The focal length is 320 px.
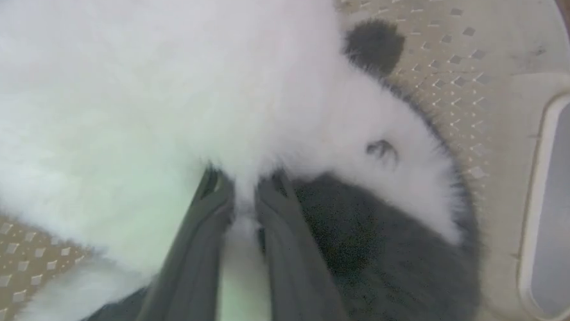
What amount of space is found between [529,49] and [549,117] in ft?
0.108

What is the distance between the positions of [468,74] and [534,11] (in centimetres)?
4.8

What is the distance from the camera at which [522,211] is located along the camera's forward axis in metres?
0.164

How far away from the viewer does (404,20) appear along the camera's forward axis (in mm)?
186

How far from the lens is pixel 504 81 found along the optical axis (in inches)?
6.56

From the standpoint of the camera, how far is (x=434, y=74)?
203mm

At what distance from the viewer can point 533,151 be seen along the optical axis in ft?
0.524

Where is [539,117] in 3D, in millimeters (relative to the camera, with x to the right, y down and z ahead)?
(120, -20, 155)

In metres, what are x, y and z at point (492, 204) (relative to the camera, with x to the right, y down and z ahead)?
(0.112, 0.023, 0.181)

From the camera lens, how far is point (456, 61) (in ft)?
0.611

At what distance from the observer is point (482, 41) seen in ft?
0.545

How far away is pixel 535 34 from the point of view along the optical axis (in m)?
0.143

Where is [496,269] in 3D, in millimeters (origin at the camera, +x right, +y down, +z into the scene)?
(107, 55, 173)

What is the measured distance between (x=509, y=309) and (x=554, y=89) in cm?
10.5

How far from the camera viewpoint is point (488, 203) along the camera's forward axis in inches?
7.21
